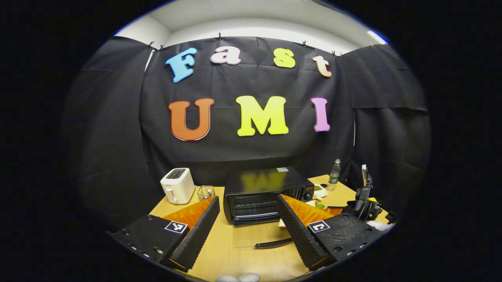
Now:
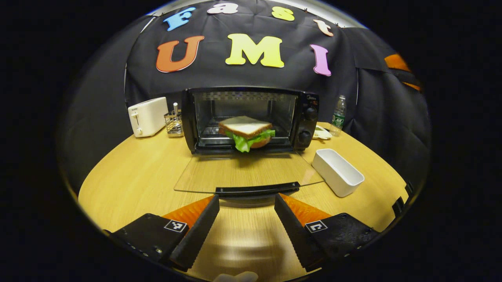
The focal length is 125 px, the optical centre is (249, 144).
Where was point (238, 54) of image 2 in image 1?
[247, 124]
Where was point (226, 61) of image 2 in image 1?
[238, 132]
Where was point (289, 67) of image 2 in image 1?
[293, 131]
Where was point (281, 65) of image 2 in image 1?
[286, 130]
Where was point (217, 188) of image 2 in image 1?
[257, 248]
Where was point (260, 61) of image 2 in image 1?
[268, 130]
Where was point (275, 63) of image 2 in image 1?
[280, 129]
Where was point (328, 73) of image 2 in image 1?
[328, 128]
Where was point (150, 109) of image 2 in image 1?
[183, 185]
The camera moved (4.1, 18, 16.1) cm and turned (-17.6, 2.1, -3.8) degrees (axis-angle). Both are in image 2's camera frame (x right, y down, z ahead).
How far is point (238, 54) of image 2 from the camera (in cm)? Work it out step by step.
Same point in image 1: (247, 124)
Lens distortion: too large to triangulate
Estimated depth ≈ 48.1 cm
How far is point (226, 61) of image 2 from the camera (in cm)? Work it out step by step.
Same point in image 1: (238, 132)
Lens distortion: too large to triangulate
Estimated depth ≈ 49.1 cm
